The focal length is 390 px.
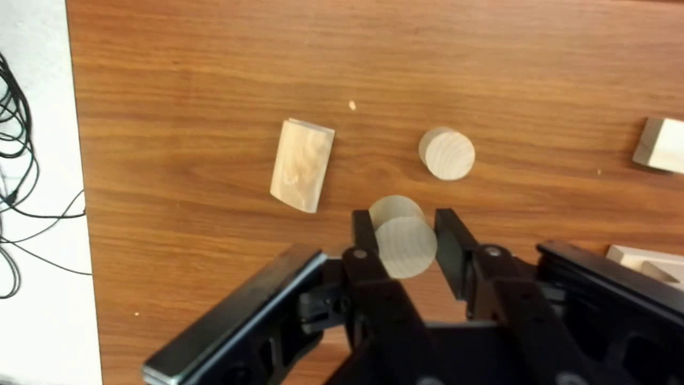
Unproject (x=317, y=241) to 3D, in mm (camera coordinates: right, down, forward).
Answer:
(-18, 35, 285)

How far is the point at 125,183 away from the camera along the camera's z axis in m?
0.281

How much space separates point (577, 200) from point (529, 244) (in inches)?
1.70

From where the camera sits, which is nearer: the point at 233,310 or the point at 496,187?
the point at 233,310

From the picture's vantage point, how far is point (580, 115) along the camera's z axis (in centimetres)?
25.3

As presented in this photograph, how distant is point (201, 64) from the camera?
0.846ft

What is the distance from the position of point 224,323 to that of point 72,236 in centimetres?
122.5

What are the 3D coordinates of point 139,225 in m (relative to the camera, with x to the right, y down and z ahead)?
(-0.150, 0.024, 0.289)

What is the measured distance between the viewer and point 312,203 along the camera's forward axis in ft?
0.820

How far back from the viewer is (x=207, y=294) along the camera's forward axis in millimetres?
301

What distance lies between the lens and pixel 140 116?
26.8 centimetres

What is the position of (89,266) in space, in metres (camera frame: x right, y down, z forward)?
(-0.708, 0.204, 1.097)

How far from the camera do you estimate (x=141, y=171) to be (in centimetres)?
27.8

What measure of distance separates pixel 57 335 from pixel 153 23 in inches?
50.77

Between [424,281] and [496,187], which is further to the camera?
[424,281]

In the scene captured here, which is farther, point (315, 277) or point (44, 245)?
point (44, 245)

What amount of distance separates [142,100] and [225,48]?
0.222 feet

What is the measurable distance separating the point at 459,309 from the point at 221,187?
0.647 ft

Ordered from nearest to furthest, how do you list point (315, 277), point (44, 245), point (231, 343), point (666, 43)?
1. point (231, 343)
2. point (315, 277)
3. point (666, 43)
4. point (44, 245)

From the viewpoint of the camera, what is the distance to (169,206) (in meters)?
0.284

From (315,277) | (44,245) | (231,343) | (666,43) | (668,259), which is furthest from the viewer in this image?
(44,245)

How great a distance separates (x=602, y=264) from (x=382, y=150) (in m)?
0.165

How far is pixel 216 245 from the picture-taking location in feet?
0.951
